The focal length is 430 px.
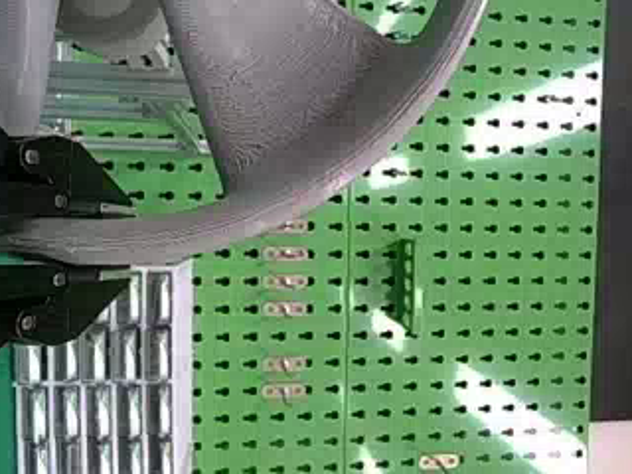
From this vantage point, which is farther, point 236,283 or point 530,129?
point 530,129

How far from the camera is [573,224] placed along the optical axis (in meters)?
0.842

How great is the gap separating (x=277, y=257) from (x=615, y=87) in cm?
81.0

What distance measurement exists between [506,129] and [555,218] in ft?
0.650

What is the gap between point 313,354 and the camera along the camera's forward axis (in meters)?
0.775

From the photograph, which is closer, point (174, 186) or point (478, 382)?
point (174, 186)

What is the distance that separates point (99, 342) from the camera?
57.0cm

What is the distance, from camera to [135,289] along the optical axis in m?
0.581

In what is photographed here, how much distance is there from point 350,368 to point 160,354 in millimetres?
355

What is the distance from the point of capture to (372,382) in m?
0.794

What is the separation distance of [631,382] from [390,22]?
0.945 meters

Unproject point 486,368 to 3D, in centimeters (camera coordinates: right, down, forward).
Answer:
(32.8, 25.3, 82.5)

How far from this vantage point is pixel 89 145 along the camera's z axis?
69.5cm

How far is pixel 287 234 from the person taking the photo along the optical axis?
0.762 meters

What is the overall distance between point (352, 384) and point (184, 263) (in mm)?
380

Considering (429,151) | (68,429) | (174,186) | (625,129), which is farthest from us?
(625,129)

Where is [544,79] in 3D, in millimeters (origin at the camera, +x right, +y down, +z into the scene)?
(435, -300, 825)

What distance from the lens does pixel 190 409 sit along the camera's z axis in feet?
2.272

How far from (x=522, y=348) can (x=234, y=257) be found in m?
0.580

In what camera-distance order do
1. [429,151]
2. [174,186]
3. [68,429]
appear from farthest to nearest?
[429,151]
[174,186]
[68,429]

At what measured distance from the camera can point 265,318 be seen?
759mm

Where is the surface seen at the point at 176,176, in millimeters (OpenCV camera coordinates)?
(-243, -105, 735)

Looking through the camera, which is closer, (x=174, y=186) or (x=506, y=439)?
(x=174, y=186)
